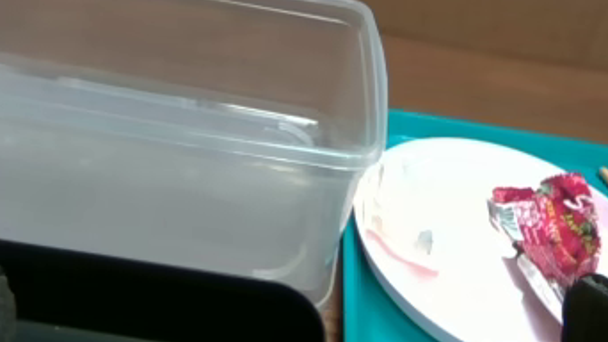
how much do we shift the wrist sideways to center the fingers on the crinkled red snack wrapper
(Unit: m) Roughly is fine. 0.15 to the right
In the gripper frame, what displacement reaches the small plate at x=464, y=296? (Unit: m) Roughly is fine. 0.09 to the right / 0.16 down / 0.16 forward
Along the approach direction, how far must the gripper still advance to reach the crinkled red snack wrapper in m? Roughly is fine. 0.20
